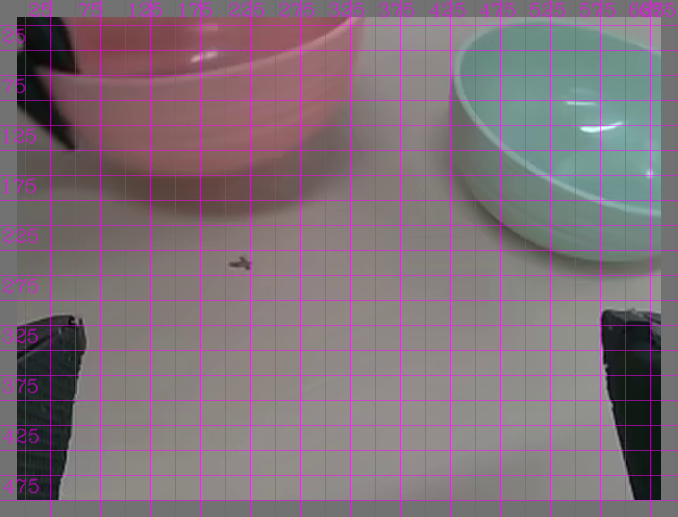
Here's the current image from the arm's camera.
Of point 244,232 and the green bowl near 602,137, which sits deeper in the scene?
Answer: green bowl near 602,137
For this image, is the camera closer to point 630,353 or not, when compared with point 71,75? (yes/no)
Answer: Yes
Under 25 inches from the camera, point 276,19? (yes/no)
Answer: Yes
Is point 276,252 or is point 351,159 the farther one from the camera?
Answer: point 351,159
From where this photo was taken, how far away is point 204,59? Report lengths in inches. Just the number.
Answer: 14.0
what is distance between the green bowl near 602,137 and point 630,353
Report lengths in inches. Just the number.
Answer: 12.8
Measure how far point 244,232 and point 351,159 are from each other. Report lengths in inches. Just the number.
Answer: 2.9
